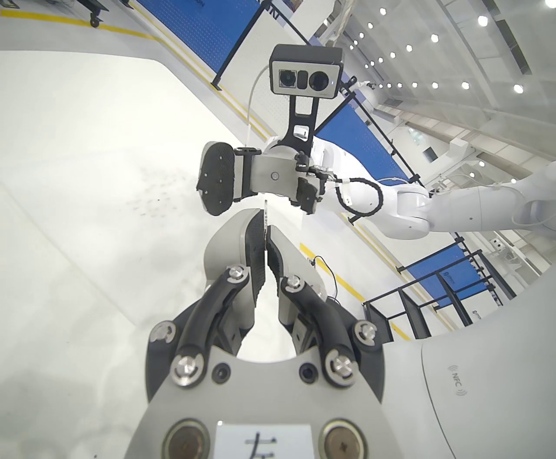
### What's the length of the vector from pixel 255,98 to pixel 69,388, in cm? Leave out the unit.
312.6

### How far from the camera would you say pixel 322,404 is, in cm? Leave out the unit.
5.6

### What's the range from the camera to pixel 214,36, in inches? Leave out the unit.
91.5

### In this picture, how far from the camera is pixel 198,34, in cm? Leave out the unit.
232.1

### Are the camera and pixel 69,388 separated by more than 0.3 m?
no

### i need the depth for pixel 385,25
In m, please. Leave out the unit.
4.792

